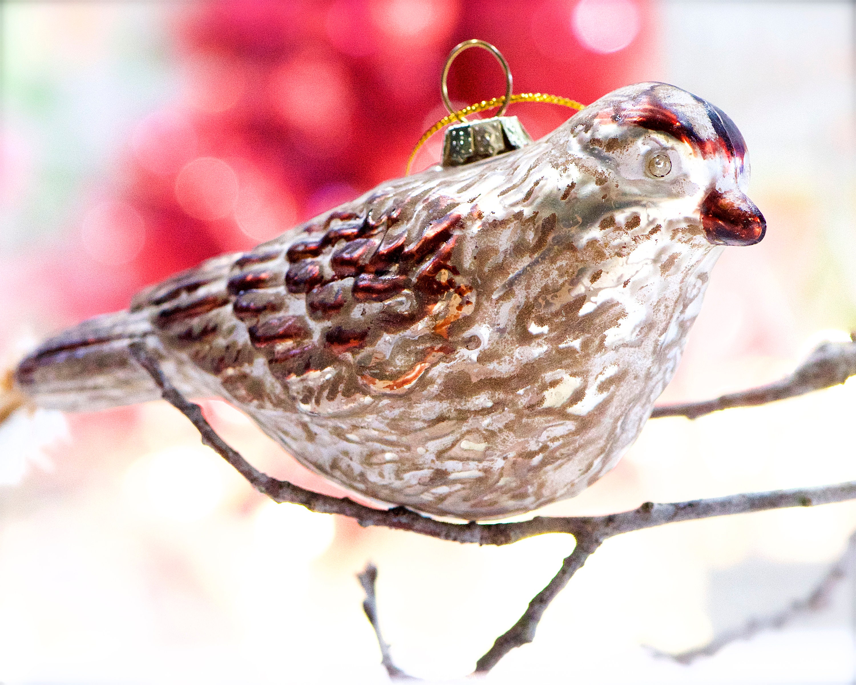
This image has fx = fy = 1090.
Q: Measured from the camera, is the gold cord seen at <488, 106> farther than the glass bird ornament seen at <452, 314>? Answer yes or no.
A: yes
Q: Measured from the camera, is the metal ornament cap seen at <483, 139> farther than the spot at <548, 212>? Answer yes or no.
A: yes
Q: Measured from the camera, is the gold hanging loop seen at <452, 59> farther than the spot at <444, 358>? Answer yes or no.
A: yes
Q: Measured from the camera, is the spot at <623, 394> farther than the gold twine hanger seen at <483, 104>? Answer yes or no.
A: no
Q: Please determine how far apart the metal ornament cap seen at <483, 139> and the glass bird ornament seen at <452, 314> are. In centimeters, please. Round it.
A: about 4 centimeters
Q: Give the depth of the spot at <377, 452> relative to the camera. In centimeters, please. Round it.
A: about 17 centimeters
